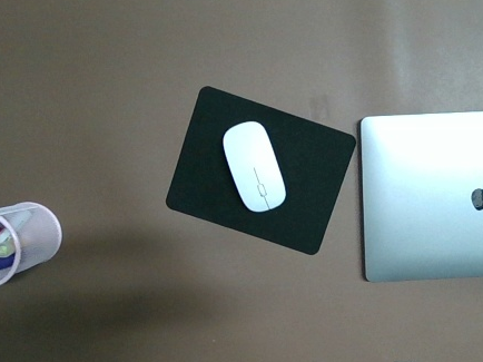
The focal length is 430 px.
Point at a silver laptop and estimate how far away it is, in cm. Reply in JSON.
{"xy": [477, 194], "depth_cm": 54.6}
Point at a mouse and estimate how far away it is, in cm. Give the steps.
Pixel: (250, 156)
Opposite edges: (239, 124), (268, 210)
Apparent size = sqrt((268 - 239)^2 + (210 - 124)^2) = 91 px
True size: about 11.0 cm
Depth = focal length * true size / apparent size = 430 * 11.0 / 91 = 52.0 cm
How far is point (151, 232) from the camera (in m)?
0.556
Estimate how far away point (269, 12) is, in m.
0.525
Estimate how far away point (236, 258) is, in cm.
56.1
